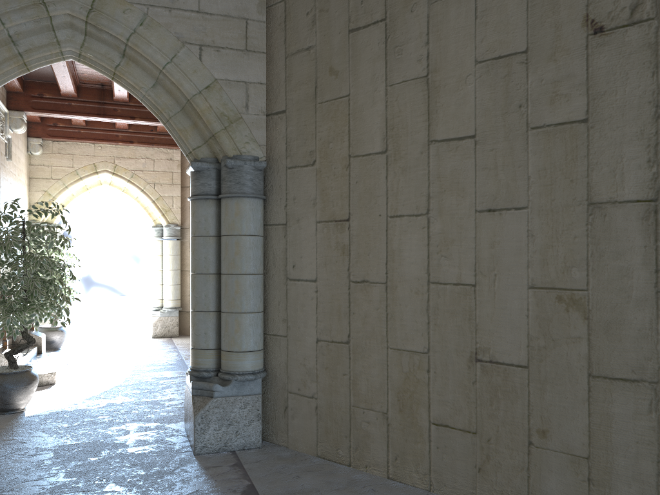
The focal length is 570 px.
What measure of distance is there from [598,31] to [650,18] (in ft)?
0.60

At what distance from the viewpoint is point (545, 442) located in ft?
7.90

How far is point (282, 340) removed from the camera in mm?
3485

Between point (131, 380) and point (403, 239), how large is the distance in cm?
369

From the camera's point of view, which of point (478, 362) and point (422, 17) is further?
point (422, 17)

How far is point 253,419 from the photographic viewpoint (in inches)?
135

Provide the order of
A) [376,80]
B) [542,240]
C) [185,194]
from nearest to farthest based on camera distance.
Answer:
[542,240]
[376,80]
[185,194]

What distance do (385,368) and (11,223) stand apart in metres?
3.11

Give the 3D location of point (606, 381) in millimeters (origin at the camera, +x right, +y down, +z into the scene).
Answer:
(1087, 424, 2246)

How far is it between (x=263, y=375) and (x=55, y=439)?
1409 mm

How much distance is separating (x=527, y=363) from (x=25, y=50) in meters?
3.10

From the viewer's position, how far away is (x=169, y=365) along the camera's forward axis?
6.39 meters

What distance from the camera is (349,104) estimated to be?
10.2ft

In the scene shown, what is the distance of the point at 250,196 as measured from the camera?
340cm

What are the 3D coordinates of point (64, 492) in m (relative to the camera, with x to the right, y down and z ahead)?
(-1.29, 1.06, 2.78)

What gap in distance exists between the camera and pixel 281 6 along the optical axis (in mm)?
3466

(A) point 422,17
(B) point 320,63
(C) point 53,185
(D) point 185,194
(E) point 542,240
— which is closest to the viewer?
(E) point 542,240

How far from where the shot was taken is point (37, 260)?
166 inches

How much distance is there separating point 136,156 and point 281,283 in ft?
20.1

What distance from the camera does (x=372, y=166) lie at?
3.01m

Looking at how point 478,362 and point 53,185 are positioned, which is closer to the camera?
point 478,362

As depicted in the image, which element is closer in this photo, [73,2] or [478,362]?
[478,362]

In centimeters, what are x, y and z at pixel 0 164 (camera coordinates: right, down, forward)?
(-367, -122, 635)
